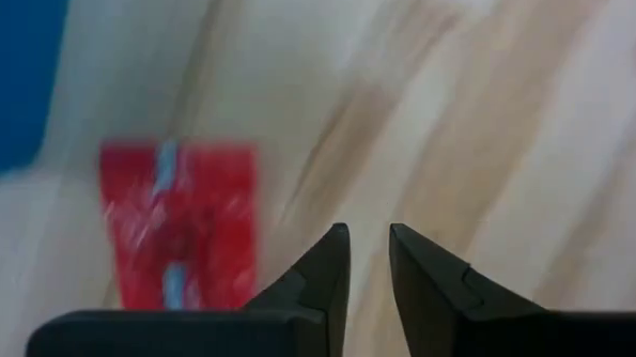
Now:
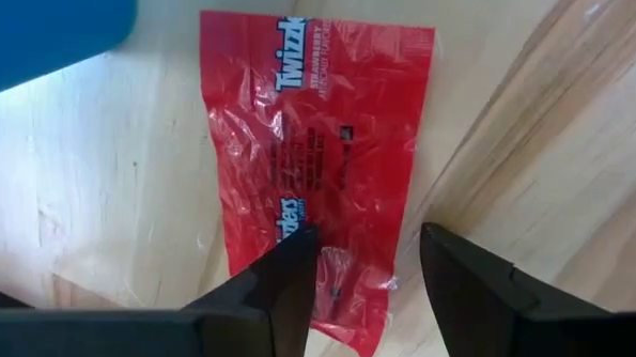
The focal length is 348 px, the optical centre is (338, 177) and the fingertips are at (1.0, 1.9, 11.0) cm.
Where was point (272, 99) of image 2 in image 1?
[154, 197]
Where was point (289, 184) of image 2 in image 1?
[168, 253]
